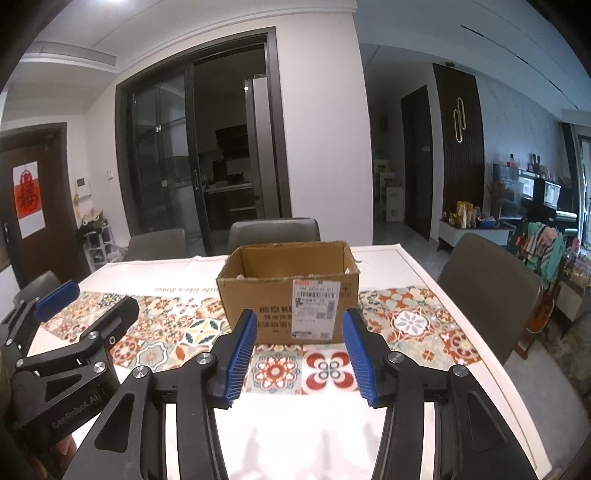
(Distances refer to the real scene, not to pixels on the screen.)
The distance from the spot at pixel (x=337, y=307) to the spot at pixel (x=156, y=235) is 0.93m.
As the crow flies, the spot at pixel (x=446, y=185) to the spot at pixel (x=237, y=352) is 2.78m.
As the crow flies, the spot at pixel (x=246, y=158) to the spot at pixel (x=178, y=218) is 2.14m.
